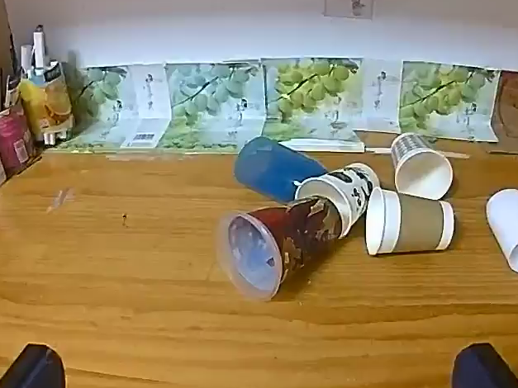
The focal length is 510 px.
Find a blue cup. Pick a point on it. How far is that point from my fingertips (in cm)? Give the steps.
Where the fingertips would meet: at (251, 341), depth ≈ 13.1 cm
Blue cup: at (273, 167), depth ≈ 59.4 cm
Forward = object depth - fingertip depth = 59.4 - 13.1 = 46.3 cm
Right of the fingertips ≈ 2.4 cm
Down from the fingertips ≈ -8.4 cm
Distance = √(forward² + right² + down²) = √(46.3² + 2.4² + (-8.4)²) = 47.1 cm
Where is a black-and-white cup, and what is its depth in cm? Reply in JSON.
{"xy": [347, 187], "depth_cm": 52.9}
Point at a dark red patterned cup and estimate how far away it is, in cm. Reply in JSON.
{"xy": [281, 241], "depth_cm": 45.4}
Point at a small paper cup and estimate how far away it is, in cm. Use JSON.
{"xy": [421, 167], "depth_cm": 57.8}
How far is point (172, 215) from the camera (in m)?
0.61
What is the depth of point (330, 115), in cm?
77.5
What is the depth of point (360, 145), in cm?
71.0
